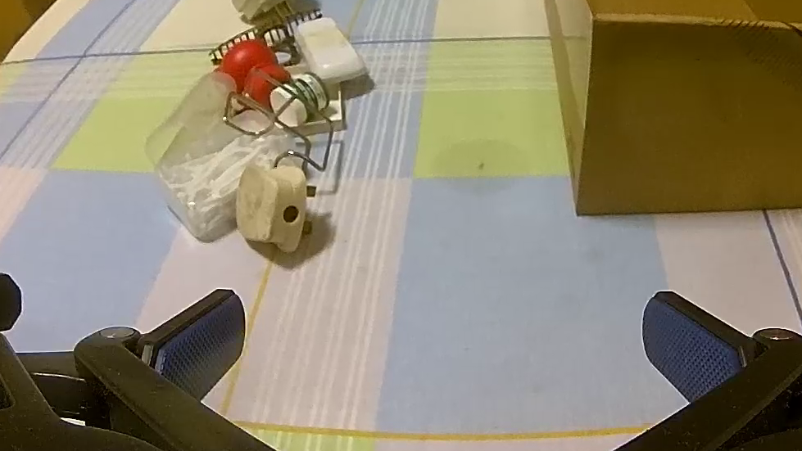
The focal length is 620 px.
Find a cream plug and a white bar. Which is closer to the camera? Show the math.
Cream plug: at (270, 209), depth ~ 32.3 cm
White bar: at (329, 50), depth ~ 47.5 cm
Depths: 32.3 < 47.5
Answer: cream plug
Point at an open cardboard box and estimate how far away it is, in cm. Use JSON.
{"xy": [723, 106], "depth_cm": 29.8}
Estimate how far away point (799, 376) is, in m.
0.07
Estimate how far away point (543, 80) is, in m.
0.47
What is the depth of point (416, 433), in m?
0.26
